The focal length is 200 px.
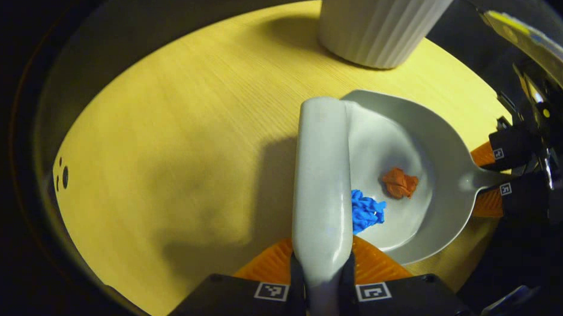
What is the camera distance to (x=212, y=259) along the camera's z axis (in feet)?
0.54

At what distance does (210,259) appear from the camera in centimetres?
16.3

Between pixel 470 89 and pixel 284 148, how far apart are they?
1.164 ft

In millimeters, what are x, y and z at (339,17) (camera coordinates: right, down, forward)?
(61, -201, 171)

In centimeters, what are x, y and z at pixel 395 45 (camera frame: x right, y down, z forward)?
(13.8, -16.6, 17.3)

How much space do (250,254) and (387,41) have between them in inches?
12.42

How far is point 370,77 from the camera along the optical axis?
223 mm

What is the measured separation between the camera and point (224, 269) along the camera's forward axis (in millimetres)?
158

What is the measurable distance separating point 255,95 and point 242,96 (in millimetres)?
16

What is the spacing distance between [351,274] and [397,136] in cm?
17.0

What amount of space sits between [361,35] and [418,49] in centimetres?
19.4

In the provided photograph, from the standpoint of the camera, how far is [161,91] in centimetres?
24.7

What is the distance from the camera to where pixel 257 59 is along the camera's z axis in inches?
10.17

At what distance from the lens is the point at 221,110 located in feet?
0.73

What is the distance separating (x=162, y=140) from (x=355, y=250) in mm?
248

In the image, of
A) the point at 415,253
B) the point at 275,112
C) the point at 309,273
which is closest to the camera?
the point at 309,273

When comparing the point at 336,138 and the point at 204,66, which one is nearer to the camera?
the point at 336,138

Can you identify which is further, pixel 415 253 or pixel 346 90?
pixel 346 90

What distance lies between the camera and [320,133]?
5.09 inches

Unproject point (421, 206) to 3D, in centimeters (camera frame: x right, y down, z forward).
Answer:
(14.8, 6.3, 16.1)

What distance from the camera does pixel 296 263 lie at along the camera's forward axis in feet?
0.33

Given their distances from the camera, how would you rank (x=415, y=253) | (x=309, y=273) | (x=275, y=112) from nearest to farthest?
(x=309, y=273) → (x=415, y=253) → (x=275, y=112)

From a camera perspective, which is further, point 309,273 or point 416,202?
point 416,202
